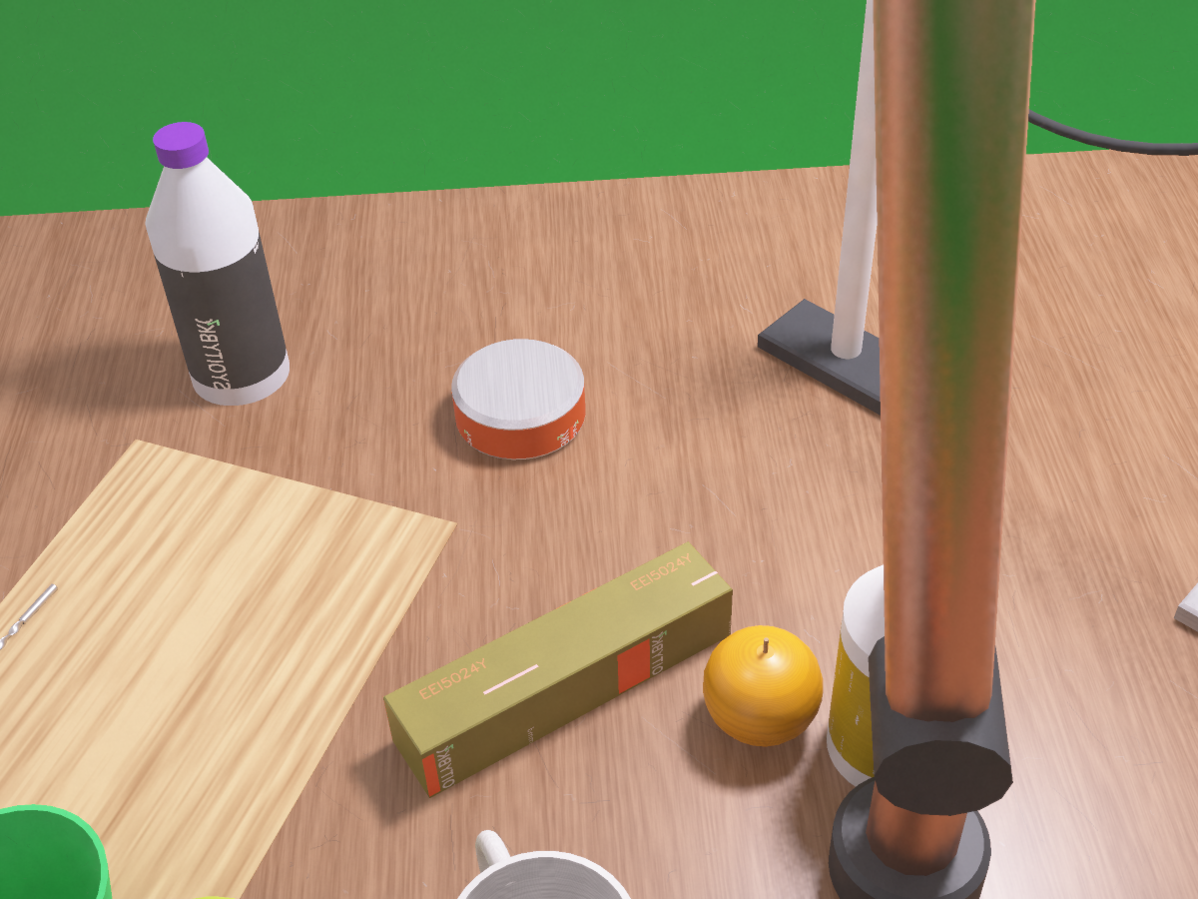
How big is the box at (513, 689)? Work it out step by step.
True span ≈ 19.7 cm
Endpoints: (399, 751), (721, 578)
Span in pixels = √((721 - 399)² + (751 - 578)²) = 366 px
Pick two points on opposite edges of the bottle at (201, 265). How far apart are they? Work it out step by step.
True span ≈ 6.4 cm
Endpoints: (161, 277), (262, 248)
Span in pixels = √((262 - 161)² + (277 - 248)²) = 105 px
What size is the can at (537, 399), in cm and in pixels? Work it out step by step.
True span ≈ 8.3 cm
Endpoints: (452, 399), (584, 399)
Span in pixels = 584 - 452 = 132 px
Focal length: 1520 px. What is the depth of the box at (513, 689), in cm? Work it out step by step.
Depth = focal length · true span / span in pixels = 1520 · 19.7 / 366 = 81.8 cm
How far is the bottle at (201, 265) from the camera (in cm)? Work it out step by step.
Depth = focal length · true span / span in pixels = 1520 · 6.4 / 105 = 92.6 cm
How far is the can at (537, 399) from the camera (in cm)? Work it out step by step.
Depth = focal length · true span / span in pixels = 1520 · 8.3 / 132 = 95.6 cm
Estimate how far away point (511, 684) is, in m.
0.791
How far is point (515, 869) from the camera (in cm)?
65.8
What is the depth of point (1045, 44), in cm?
261.5
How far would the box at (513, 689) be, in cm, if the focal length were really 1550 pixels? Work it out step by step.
Depth = focal length · true span / span in pixels = 1550 · 19.7 / 366 = 83.4 cm
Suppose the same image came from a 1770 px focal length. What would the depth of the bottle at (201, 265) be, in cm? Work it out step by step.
Depth = focal length · true span / span in pixels = 1770 · 6.4 / 105 = 107.9 cm
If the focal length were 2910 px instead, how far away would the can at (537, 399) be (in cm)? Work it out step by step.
Depth = focal length · true span / span in pixels = 2910 · 8.3 / 132 = 183.0 cm
